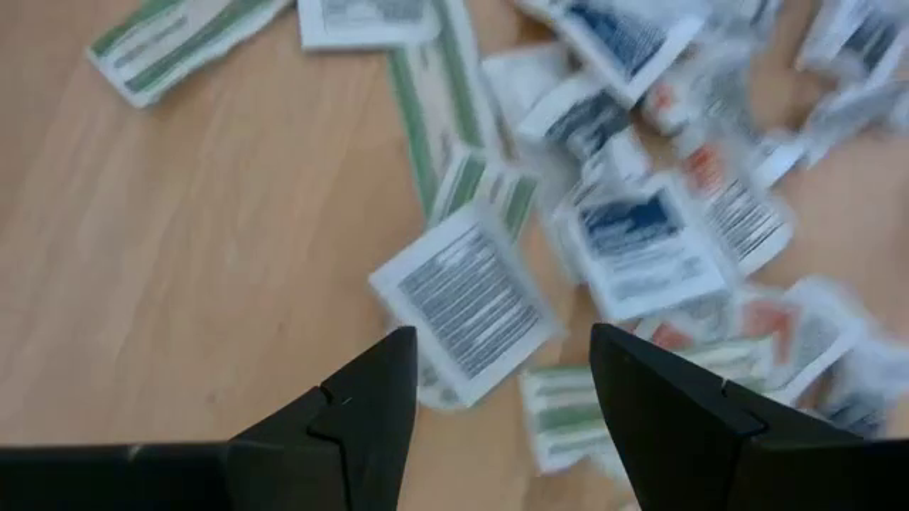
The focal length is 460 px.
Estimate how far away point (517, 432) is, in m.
0.158
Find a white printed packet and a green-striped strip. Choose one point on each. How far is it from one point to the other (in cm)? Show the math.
White printed packet: pixel (343, 23), depth: about 16.1 cm
Green-striped strip: pixel (399, 70), depth: about 16.6 cm
Offset in the image plane: about 2.4 cm
Depth offset = 16.6 - 16.1 = 0.5 cm
Straight-line distance = sqrt(offset in the image plane^2 + depth offset^2) = sqrt(2.4^2 + 0.5^2) = 2.5 cm
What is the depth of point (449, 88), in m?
0.167
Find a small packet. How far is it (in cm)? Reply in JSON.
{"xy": [857, 40], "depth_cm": 18.8}
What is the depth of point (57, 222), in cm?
14.6
